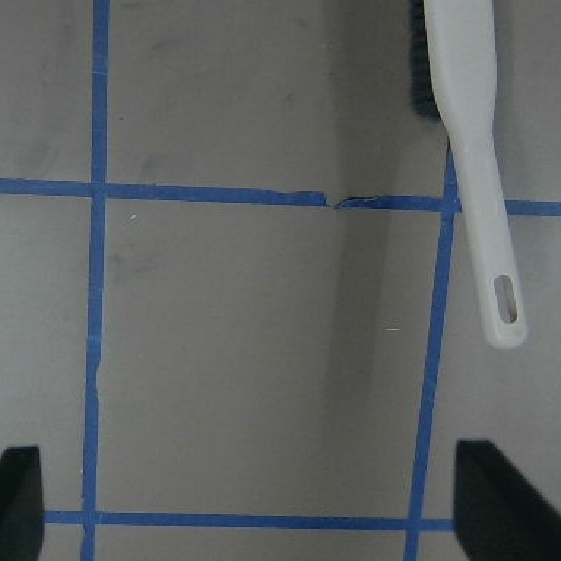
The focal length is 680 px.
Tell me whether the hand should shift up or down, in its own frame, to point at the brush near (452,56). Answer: You'd move up.
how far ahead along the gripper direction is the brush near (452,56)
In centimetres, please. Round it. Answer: Roughly 25 centimetres ahead of the tips.
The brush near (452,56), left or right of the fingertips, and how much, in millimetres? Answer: Something like 139 millimetres right.
